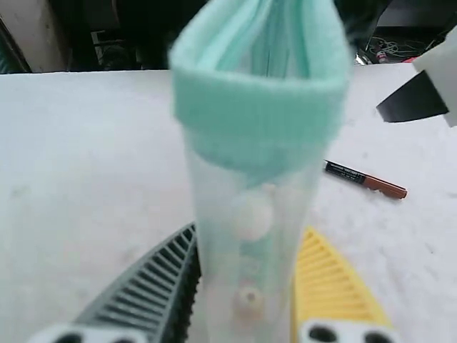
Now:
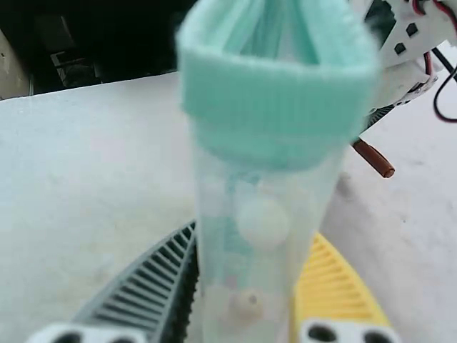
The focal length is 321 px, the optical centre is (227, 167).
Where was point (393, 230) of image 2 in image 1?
[421, 257]
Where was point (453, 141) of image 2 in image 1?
out of view
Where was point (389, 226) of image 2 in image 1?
[418, 252]
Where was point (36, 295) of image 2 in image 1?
[65, 261]
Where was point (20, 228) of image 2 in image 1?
[56, 195]
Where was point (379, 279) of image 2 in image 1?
[401, 304]
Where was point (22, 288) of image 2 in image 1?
[53, 252]
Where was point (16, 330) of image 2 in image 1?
[42, 292]
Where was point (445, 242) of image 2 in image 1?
out of view
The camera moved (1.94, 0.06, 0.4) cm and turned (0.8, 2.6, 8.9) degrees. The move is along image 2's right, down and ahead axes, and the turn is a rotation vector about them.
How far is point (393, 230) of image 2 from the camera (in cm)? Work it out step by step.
In image 1: (421, 257)
Lens distortion: small
With the camera's turn undone = (421, 257) rotated by (-0.8, -2.6, -8.9) degrees = (414, 230)
Parallax in x = 414 - 393 = 21 px
Pixels from centre = 414 - 227 = 187 px
Depth = (focal length × move right - pixels from centre × move ahead) / parallax = (321 × 1.94 - 187 × 0.4) / 21 = (622.74 - 74.8) / 21 = 547.94 / 21 = 26.1 cm
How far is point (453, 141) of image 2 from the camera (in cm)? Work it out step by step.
In image 1: out of view, so can't triangulate
Depth by eye ≈ 33.2 cm
